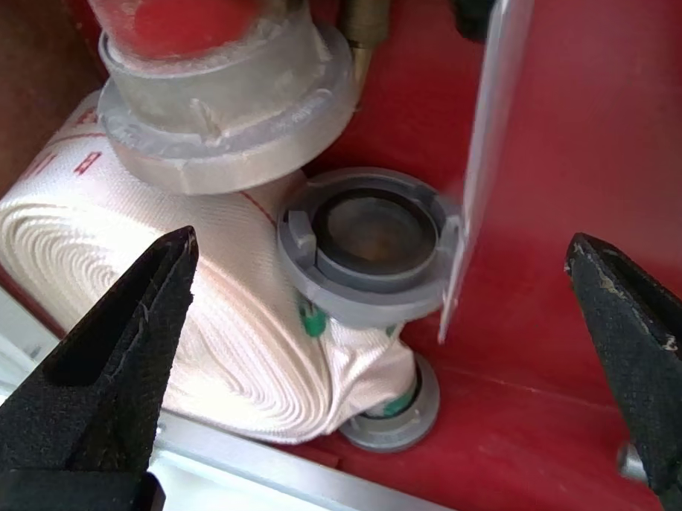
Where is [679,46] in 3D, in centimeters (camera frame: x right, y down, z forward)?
(14.9, -9.2, 21.0)

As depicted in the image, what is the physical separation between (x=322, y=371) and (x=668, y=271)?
0.776 ft

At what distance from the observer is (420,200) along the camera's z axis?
0.30 meters

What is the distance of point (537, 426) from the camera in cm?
45.4

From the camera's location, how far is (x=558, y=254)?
0.33 m

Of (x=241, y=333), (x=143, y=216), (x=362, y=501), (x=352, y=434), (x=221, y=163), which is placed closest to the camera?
(x=221, y=163)

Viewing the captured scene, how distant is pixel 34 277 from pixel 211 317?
0.11 metres

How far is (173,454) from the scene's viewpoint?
1.379 ft

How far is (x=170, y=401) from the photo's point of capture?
0.42 m

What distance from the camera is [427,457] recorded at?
1.464ft

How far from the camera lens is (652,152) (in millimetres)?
252

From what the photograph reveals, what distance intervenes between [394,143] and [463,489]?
1.037 feet

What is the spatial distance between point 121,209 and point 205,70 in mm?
99

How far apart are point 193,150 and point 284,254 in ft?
0.31

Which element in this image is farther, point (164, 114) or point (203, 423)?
point (203, 423)

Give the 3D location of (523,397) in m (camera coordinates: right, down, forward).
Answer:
(0.179, 0.140, 0.472)

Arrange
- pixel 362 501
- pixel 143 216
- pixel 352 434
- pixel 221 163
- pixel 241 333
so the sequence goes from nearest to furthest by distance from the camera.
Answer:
pixel 221 163
pixel 143 216
pixel 241 333
pixel 362 501
pixel 352 434

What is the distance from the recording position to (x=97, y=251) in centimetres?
26.4

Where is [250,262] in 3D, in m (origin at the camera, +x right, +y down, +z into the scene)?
(-0.048, 0.004, 0.258)

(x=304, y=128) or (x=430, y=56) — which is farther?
(x=430, y=56)

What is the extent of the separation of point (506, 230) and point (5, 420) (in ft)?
1.00

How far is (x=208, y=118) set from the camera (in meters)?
0.17

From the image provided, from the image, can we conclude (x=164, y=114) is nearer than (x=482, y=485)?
Yes
